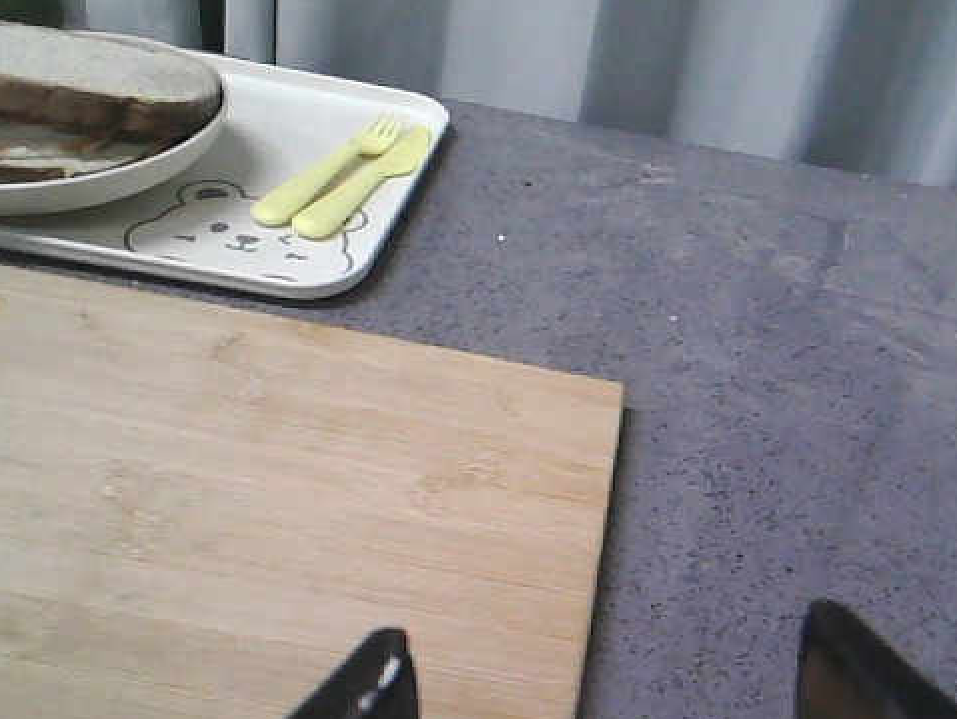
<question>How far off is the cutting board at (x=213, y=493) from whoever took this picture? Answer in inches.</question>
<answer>14.3 in</answer>
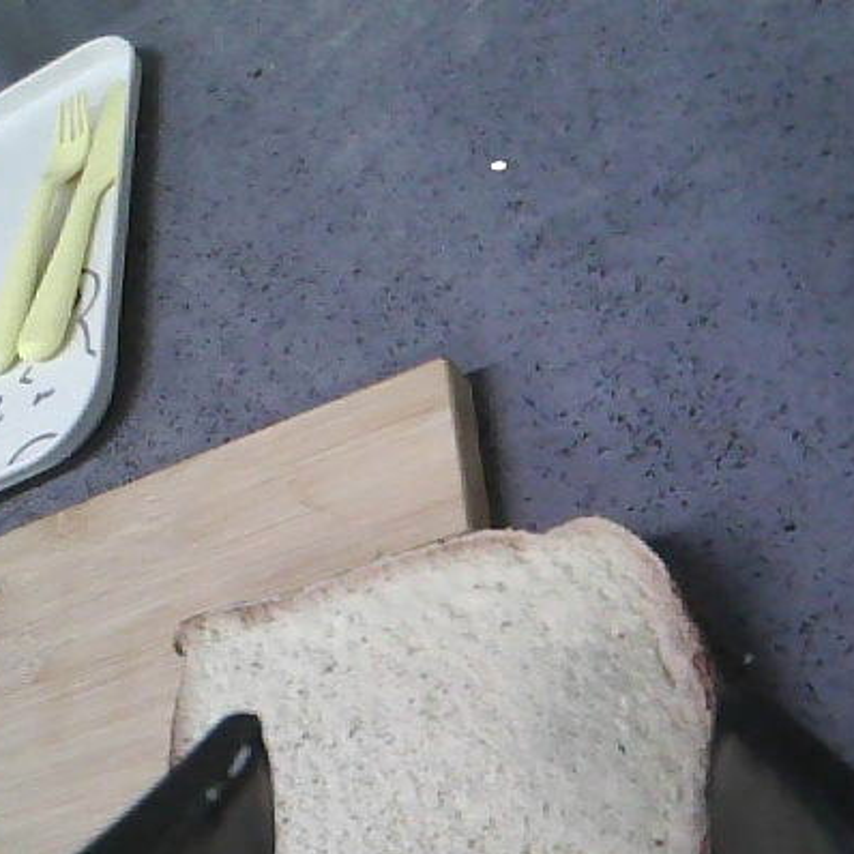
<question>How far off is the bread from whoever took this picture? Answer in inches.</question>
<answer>9.4 in</answer>
